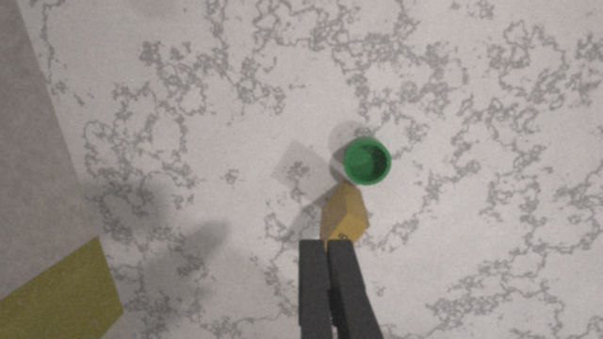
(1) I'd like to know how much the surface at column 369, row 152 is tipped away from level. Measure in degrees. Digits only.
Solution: 0
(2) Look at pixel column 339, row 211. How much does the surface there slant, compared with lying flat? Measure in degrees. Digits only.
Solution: 90
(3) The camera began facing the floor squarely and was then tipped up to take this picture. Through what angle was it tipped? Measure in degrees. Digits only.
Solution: 18
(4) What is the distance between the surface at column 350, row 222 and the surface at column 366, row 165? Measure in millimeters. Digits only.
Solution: 81
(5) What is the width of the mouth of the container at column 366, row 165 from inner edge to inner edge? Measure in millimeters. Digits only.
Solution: 37
